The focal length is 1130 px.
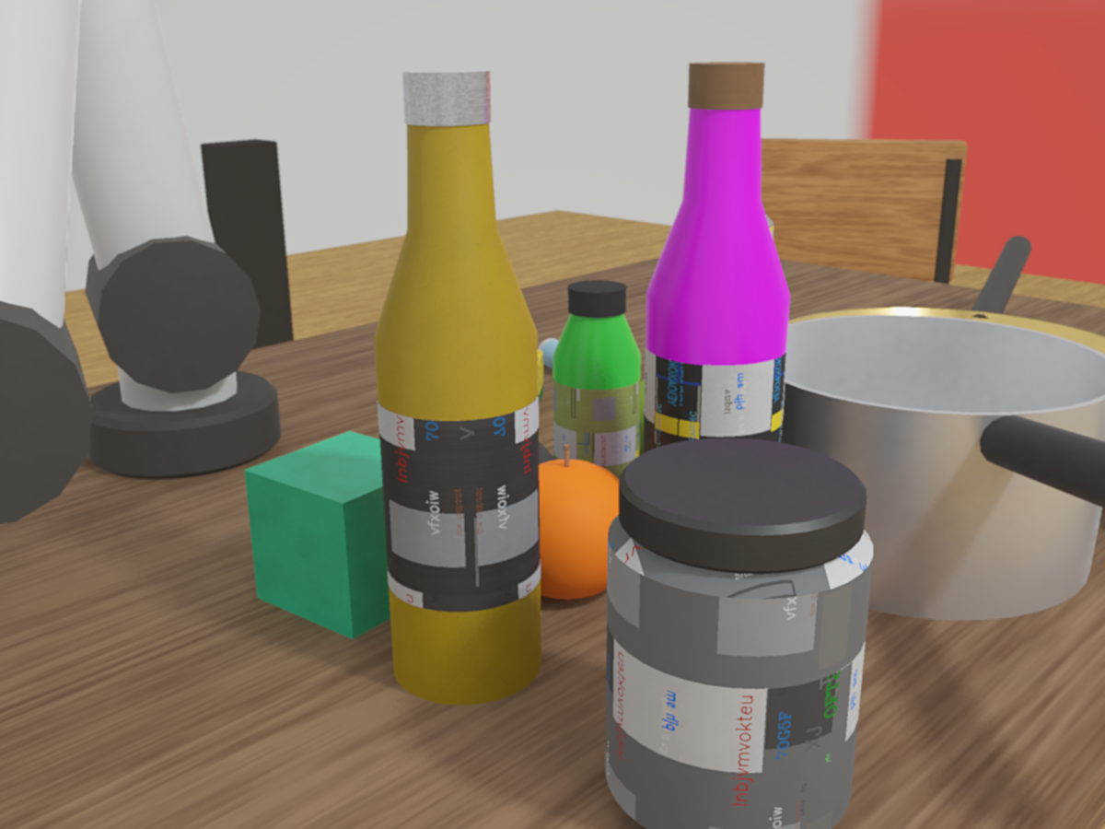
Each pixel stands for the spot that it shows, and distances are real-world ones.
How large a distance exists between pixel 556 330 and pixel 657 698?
0.65 meters

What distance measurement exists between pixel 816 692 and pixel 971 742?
0.11 metres

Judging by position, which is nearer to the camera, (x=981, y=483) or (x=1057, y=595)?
(x=981, y=483)

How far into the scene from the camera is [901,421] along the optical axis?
46.7 cm

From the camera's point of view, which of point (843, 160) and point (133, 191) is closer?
point (133, 191)

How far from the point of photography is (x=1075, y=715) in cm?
42.3

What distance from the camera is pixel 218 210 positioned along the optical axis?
3.16m

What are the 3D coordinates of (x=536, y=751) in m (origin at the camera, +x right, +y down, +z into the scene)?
(-0.006, 0.120, 0.405)

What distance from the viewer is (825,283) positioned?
1139 mm

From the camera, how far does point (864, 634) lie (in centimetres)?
34.7

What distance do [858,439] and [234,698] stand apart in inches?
10.81

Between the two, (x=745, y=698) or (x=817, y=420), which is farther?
(x=817, y=420)

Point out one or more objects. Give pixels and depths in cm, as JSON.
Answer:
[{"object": "cube", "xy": [322, 533], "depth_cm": 47.3}, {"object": "pot", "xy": [958, 464], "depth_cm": 46.7}]

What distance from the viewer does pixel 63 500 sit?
62.5cm

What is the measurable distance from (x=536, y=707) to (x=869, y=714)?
0.411 feet

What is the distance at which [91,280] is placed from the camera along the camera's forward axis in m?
0.66

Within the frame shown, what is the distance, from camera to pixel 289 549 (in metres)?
0.49

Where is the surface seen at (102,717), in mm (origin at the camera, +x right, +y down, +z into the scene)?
(-170, 114, 427)
